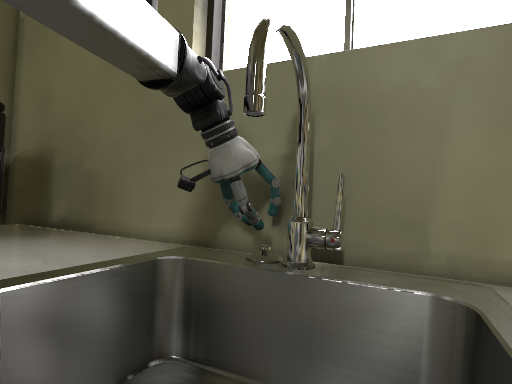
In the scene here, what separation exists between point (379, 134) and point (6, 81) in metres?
1.178

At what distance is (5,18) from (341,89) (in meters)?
1.142

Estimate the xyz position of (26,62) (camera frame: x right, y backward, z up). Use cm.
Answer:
(-75.8, -101.0, 42.8)

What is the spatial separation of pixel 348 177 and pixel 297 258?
0.176m

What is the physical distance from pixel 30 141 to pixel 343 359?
108.6cm

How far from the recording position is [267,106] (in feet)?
2.051

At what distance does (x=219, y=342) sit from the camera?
19.73 inches

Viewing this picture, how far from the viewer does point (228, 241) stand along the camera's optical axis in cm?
65.0

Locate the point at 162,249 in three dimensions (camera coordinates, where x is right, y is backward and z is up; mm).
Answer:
(-192, -628, -118)

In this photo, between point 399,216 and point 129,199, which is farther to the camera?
point 129,199

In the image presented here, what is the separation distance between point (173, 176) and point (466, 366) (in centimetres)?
61.9

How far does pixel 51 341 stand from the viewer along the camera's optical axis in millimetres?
370

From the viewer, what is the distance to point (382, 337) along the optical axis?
1.316 feet

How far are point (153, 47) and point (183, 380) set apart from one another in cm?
46.5

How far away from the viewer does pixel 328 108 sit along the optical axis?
571 millimetres

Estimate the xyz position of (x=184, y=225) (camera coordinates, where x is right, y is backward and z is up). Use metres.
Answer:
(-0.164, -0.702, -0.077)

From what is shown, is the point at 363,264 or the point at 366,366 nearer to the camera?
the point at 366,366

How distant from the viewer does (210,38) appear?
2.479 ft

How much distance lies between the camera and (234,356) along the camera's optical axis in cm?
48.7

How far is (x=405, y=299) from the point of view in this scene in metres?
0.395

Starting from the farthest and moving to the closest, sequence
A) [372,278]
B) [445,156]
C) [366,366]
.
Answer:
1. [445,156]
2. [372,278]
3. [366,366]

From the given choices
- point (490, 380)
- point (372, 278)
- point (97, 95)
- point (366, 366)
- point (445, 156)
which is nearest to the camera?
point (490, 380)

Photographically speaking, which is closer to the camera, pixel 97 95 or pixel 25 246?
pixel 25 246
